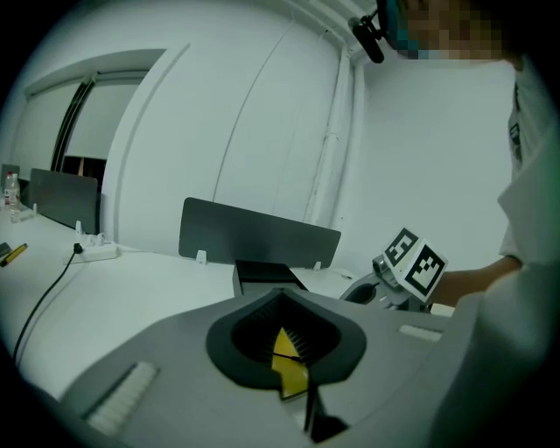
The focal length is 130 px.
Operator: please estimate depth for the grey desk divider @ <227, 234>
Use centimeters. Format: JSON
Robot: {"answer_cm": 50.7}
